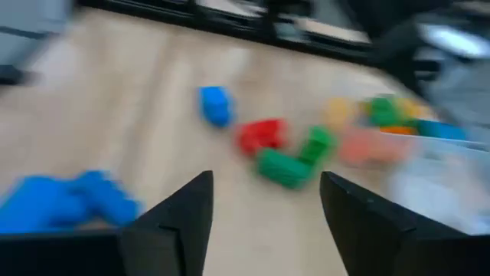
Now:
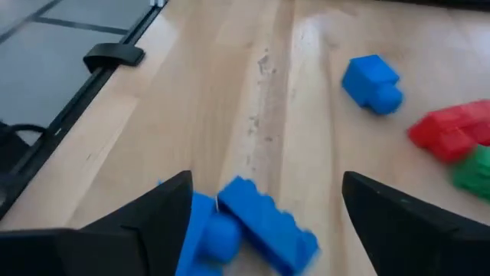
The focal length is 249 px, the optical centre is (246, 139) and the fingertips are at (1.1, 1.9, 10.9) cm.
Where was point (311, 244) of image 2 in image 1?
[134, 208]
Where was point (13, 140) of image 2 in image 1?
out of view
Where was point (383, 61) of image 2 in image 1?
[220, 91]
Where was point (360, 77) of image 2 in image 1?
[205, 101]
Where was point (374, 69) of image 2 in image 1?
[213, 96]
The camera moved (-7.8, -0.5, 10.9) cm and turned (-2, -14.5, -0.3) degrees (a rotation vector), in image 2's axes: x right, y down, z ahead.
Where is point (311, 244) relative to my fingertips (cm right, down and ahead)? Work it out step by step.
In image 1: (134, 208)
Lens distortion: small
With the camera's turn undone = (134, 208) rotated by (2, 14.5, 0.3) degrees = (204, 194)
Shift in x = 204 - 311 = -107 px
Pixels from centre = 204 - 246 = -42 px
Depth = (focal length * move right - pixels from centre * move ahead) / shift = (249 * (-7.8) - (-42) * 10.9) / (-107) = (-1942.2 - (-457.8)) / (-107) = -1484.4 / (-107) = 13.9 cm
Right of the camera = (x - centre x) * depth / focal length = (311 - 246) * 13.9 / 249 = 3.6 cm
Down from the camera = (y - centre y) * depth / focal length = (244 - 139) * 13.9 / 249 = 5.9 cm
Offset = (right, down, depth) - fingertips = (3.6, 5.9, 13.9) - (1.1, 1.9, 10.9) = (2.5, 4.0, 3.0) cm
Is that point where the fingertips would close? no
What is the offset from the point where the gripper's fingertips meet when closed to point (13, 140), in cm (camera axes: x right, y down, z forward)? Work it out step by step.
In image 1: out of view, so can't triangulate
Depth: about 19.2 cm
Right of the camera: about -18.2 cm
Down from the camera: about 0.1 cm
Offset = (right, down, depth) - fingertips = (-18.2, 0.1, 19.2) - (1.1, 1.9, 10.9) = (-19.3, -1.8, 8.3) cm
Is that point where the fingertips would close? no
